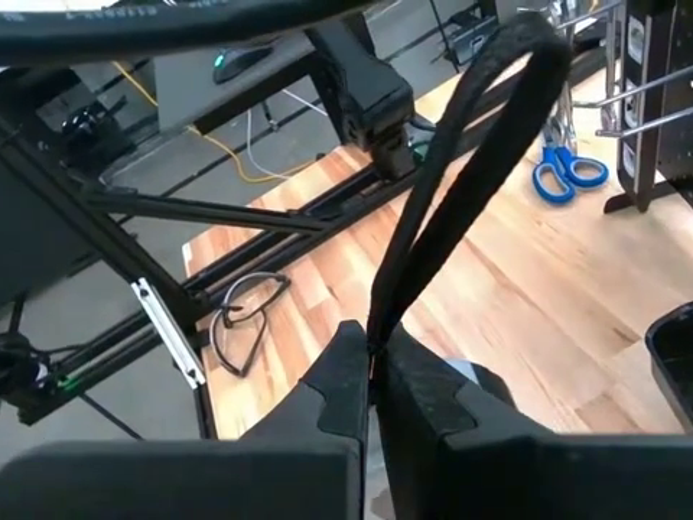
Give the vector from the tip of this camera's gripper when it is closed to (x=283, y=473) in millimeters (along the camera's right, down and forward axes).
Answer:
(-11, -3, -75)

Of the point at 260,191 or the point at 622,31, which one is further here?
the point at 260,191

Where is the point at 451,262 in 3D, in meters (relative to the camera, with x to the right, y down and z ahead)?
(0.122, 0.003, 0.553)

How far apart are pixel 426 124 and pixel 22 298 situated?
259.9cm

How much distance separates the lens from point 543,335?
17.74 inches

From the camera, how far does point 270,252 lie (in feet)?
2.210

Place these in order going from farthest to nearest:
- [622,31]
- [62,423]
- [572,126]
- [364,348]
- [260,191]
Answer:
[260,191] > [62,423] > [572,126] > [622,31] > [364,348]

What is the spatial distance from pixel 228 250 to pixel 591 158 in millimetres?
523

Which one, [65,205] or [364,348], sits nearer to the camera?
[364,348]

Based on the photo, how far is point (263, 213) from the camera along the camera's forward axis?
610mm

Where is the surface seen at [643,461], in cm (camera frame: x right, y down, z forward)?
(2.2, 1.5, 3.5)

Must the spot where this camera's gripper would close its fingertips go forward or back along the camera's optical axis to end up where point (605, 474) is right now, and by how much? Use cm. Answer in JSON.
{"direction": "back", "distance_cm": 7.4}

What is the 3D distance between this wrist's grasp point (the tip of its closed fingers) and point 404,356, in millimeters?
25

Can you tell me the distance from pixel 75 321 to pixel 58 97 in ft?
4.917

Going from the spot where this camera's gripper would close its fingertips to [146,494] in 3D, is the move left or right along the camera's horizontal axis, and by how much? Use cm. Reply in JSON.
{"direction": "left", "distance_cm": 2.2}

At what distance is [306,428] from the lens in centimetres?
6.0

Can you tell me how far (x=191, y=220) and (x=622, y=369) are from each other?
47.8cm

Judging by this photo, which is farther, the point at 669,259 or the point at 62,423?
the point at 62,423

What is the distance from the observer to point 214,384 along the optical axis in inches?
22.56

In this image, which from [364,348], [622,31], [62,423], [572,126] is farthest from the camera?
[62,423]

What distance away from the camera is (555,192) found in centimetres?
54.8

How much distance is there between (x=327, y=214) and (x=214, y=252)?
0.213m

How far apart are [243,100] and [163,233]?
1.606 meters

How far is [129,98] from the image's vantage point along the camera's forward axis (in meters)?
3.023

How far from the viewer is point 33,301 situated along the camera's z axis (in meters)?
2.509

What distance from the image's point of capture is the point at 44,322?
7.598 ft

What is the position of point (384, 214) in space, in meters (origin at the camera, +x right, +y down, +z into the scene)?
(0.053, -0.063, 0.653)
